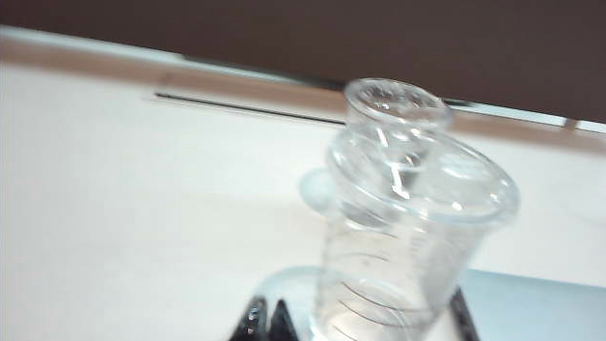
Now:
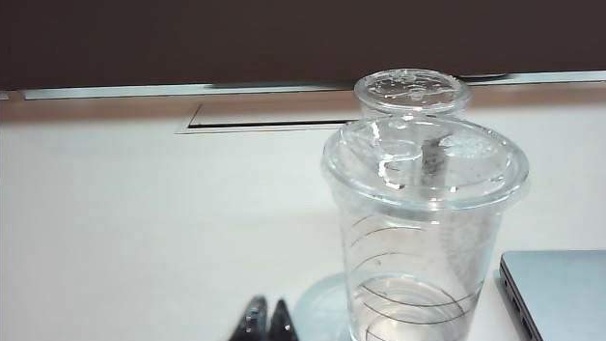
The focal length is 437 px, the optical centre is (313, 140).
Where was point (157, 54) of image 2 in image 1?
[133, 13]
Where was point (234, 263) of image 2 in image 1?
[196, 241]
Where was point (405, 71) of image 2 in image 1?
[395, 83]
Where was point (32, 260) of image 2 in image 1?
out of view
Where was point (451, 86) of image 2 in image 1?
[435, 105]
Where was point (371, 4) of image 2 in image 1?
[358, 9]
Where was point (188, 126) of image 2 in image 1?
[156, 94]
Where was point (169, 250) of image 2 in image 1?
[128, 219]
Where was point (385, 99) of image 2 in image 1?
[375, 106]
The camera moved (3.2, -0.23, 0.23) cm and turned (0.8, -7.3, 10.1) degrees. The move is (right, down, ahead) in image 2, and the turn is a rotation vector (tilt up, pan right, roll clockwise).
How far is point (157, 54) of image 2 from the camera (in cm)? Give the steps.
Match in image 1: (133, 13)
Lens distortion: small
Without the rotation = (133, 13) rotated by (-0.8, 7.3, -10.1) degrees = (178, 52)
Disparity in x = 178 - 157 = 21 px
Pixels from centre = 178 - 313 = -135 px
Depth = (focal length × move right - pixels from centre × move ahead) / disparity = (437 × 3.2 - (-135) × 0.23) / 21 = (1398.4 - (-31.05)) / 21 = 1429.45 / 21 = 68.1 cm
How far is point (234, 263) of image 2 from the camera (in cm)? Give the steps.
Match in image 1: (196, 241)
Lens distortion: small
Without the rotation = (196, 241) rotated by (-0.8, 7.3, -10.1) degrees = (273, 259)
Disparity in x = 273 - 234 = 39 px
Pixels from centre = 273 - 313 = -40 px
Depth = (focal length × move right - pixels from centre × move ahead) / disparity = (437 × 3.2 - (-40) × 0.23) / 39 = (1398.4 - (-9.2)) / 39 = 1407.6 / 39 = 36.1 cm
